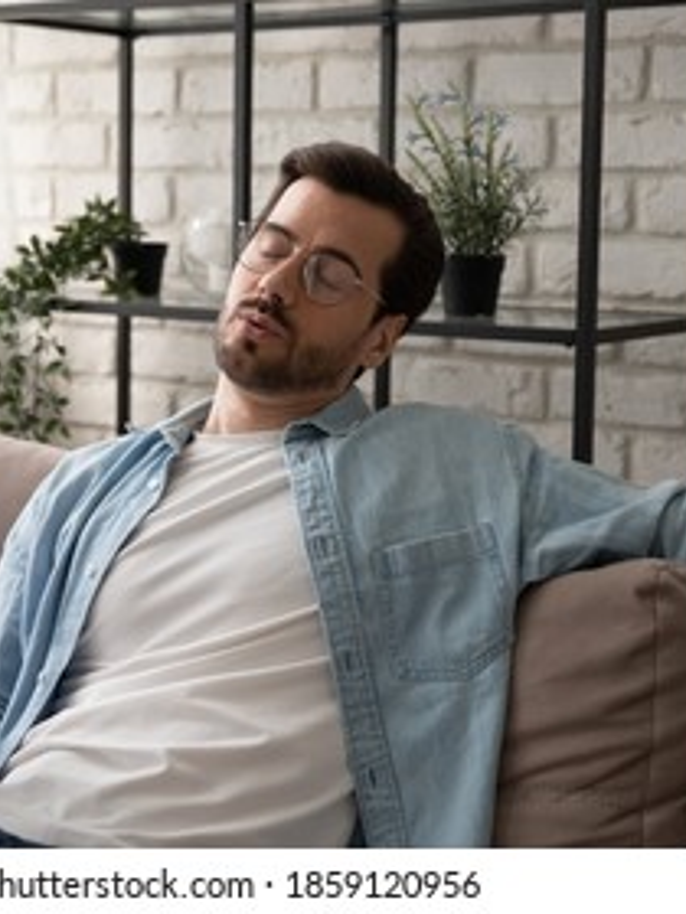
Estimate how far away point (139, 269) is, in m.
3.020
